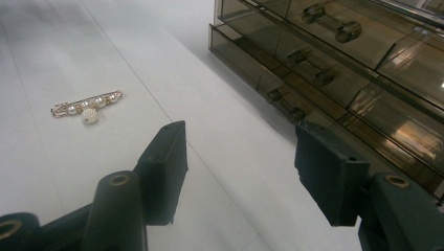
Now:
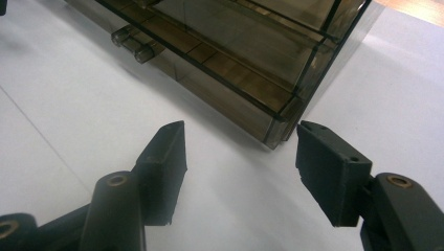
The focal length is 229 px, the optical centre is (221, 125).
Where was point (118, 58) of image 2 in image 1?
[257, 108]
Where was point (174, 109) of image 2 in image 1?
hidden
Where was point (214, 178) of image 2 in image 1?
[355, 238]
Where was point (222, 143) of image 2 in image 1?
hidden
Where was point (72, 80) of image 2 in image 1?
[223, 122]
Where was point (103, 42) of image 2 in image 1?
[242, 91]
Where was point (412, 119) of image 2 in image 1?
out of view
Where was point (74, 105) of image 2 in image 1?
[228, 145]
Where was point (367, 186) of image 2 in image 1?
on the gripper
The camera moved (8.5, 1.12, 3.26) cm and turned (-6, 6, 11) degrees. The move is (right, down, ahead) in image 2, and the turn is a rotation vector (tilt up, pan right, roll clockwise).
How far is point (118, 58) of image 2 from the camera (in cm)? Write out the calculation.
In image 1: (257, 108)
Lens distortion: small
Without the rotation = (257, 108) rotated by (6, -6, -11) degrees = (227, 80)
Shift in x = 227 - 118 = 109 px
Pixels from centre = 227 - 221 = 6 px
Depth = (focal length × move right - pixels from centre × move ahead) / shift = (229 × 8.5 - 6 × 3.26) / 109 = (1946.5 - 19.56) / 109 = 1926.94 / 109 = 17.7 cm
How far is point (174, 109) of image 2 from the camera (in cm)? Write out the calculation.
In image 1: hidden, so can't triangulate
Estimated depth ≈ 15.0 cm
